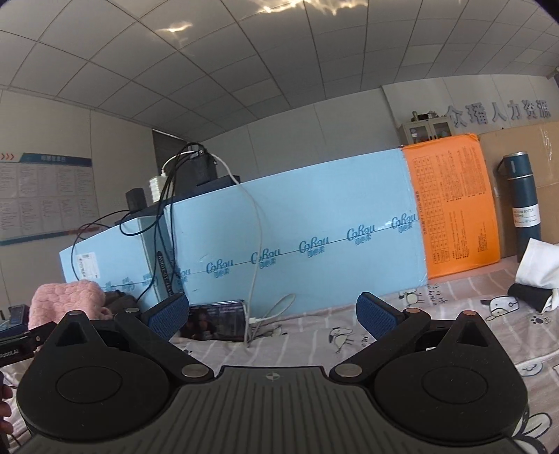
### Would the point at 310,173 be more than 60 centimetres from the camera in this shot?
no

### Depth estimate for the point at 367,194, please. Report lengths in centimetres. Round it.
44 centimetres

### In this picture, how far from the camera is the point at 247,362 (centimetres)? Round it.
35 centimetres

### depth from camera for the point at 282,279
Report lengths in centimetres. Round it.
46 centimetres

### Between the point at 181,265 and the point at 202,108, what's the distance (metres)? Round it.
3.40 metres

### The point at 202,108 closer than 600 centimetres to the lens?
yes

